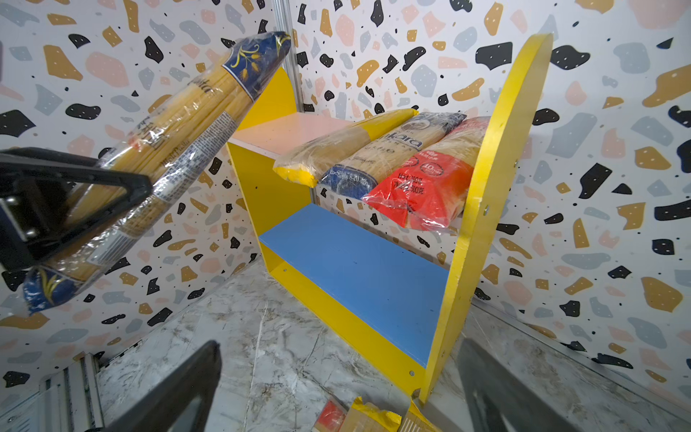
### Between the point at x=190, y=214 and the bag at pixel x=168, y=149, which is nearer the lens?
The bag at pixel x=168, y=149

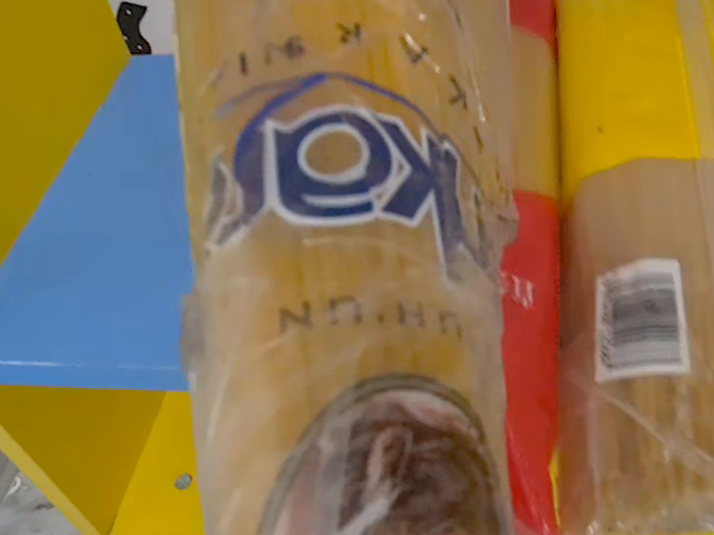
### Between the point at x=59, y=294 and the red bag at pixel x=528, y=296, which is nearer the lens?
The red bag at pixel x=528, y=296

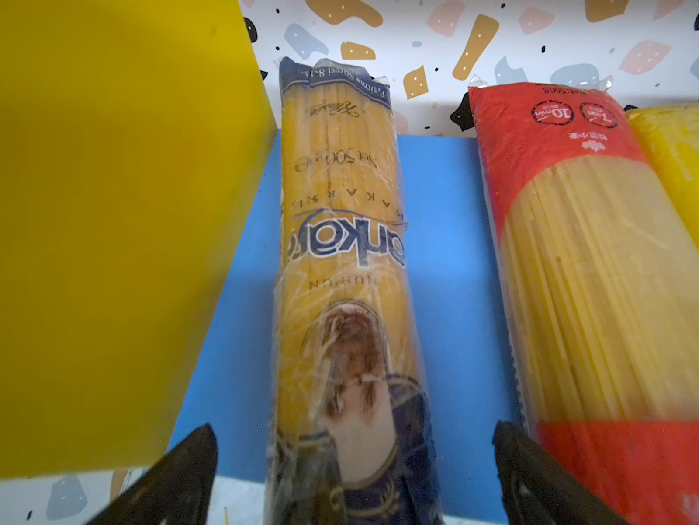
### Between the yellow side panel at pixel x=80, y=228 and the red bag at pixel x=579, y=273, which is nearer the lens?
The yellow side panel

